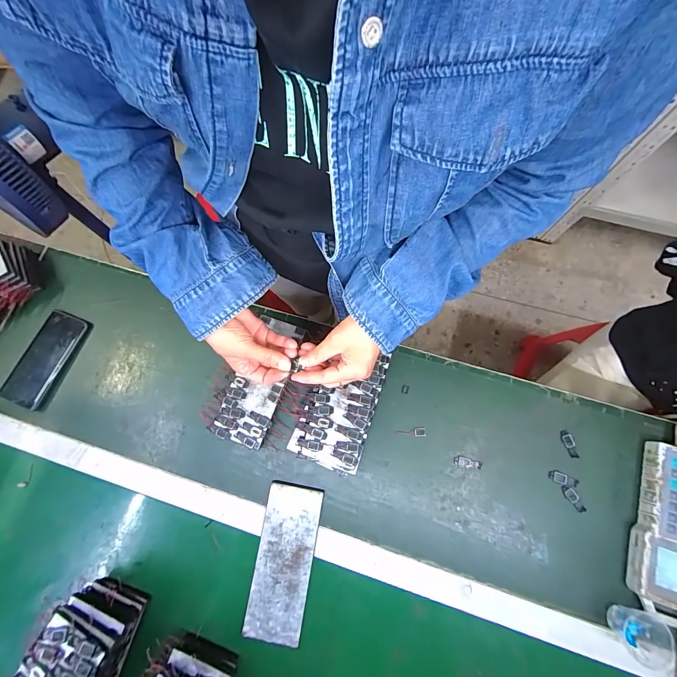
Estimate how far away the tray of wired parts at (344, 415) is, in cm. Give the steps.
Endpoints: (384, 356), (348, 474)
Actual size ≈ 19.1 cm
Size in the image = sqrt((384 - 348)^2 + (474 - 356)^2) = 123 px
Focal length ≈ 330 px
Distance = focal length * actual size / size in the image = 330 * 19.1 / 123 = 51.2 cm
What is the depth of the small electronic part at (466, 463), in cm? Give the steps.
Endpoints: (453, 459), (481, 466)
Actual size ≈ 4.5 cm
Size in the image = sqrt((481 - 453)^2 + (466 - 459)^2) = 29 px
Distance = focal length * actual size / size in the image = 330 * 4.5 / 29 = 51.2 cm
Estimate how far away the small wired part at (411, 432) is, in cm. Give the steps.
Endpoints: (395, 432), (425, 430)
Actual size ≈ 4.8 cm
Size in the image = sqrt((425 - 395)^2 + (432 - 430)^2) = 30 px
Distance = focal length * actual size / size in the image = 330 * 4.8 / 30 = 52.8 cm
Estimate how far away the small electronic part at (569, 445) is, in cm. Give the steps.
Endpoints: (562, 430), (577, 458)
Actual size ≈ 4.8 cm
Size in the image = sqrt((577 - 562)^2 + (458 - 430)^2) = 32 px
Distance = focal length * actual size / size in the image = 330 * 4.8 / 32 = 49.5 cm
